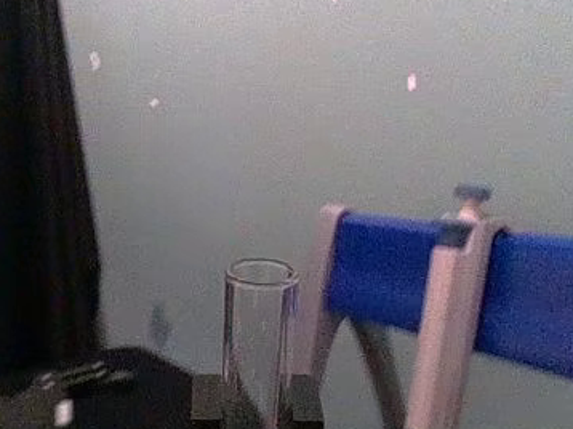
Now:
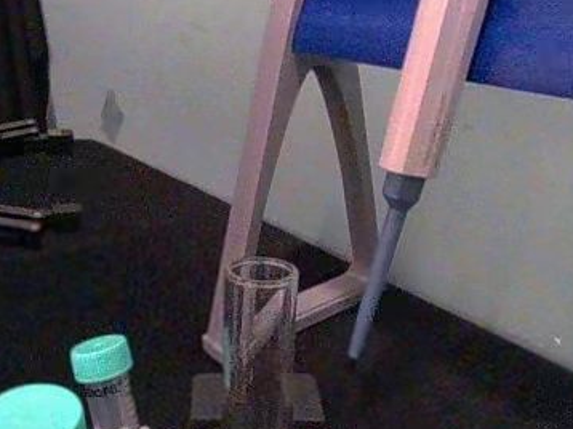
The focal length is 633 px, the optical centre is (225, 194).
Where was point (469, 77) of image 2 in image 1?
[478, 349]
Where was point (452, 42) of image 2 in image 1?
[456, 326]
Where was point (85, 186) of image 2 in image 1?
[135, 402]
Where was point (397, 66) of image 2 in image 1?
[415, 333]
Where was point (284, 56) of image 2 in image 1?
[319, 309]
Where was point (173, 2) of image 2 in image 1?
[216, 232]
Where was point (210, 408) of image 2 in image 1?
on the gripper
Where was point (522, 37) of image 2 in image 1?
[514, 321]
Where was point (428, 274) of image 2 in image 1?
out of view
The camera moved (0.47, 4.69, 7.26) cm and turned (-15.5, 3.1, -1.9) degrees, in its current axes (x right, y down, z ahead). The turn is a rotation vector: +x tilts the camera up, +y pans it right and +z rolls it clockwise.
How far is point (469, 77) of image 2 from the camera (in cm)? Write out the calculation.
Match in image 1: (478, 349)
Lens distortion: small
Corrected for the turn = (478, 349) rotated by (15.5, -3.1, 1.9) degrees = (430, 181)
Parallax in y = 181 - 77 = 104 px
Pixels from centre = 181 - 194 = -13 px
Depth = (focal length * move down - pixels from centre * move ahead) / parallax = (633 * 4.69 - (-13) * 7.26) / 104 = (2968.77 - (-94.38)) / 104 = 3063.15 / 104 = 29.5 cm
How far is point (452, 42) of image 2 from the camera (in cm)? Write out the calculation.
Match in image 1: (456, 326)
Lens distortion: small
Corrected for the turn = (456, 326) rotated by (15.5, -3.1, 1.9) degrees = (412, 159)
Parallax in y = 159 - 42 = 117 px
Pixels from centre = 159 - 194 = -35 px
Depth = (focal length * move down - pixels from centre * move ahead) / parallax = (633 * 4.69 - (-35) * 7.26) / 117 = (2968.77 - (-254.1)) / 117 = 3222.87 / 117 = 27.5 cm
